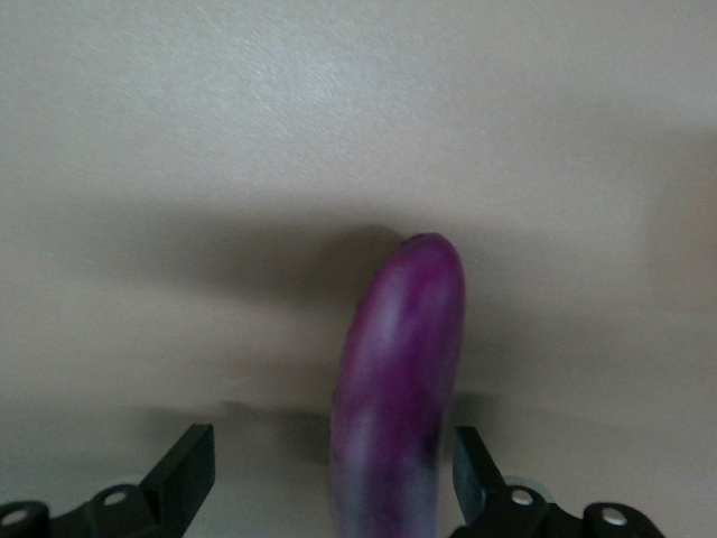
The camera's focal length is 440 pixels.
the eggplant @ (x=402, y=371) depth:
12 cm
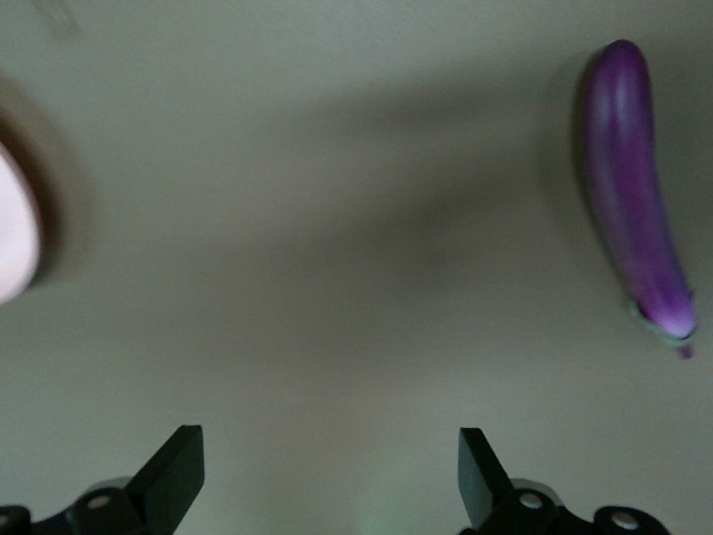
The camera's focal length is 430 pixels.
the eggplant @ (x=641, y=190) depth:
27 cm
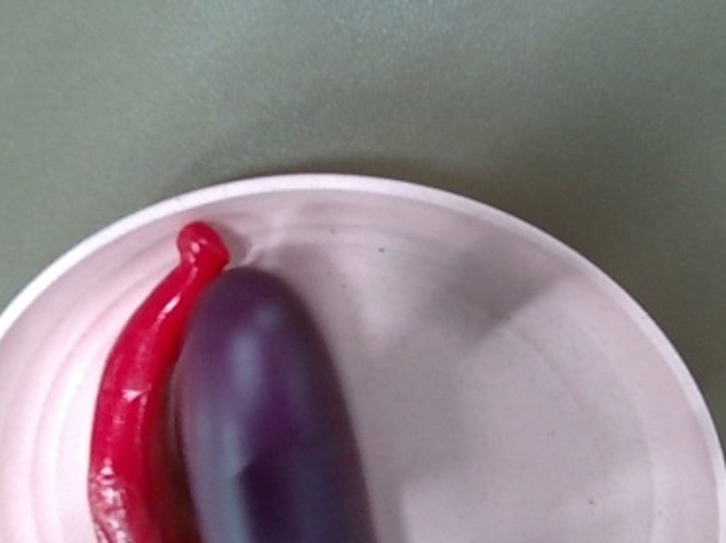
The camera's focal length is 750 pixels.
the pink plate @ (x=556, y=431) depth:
19 cm
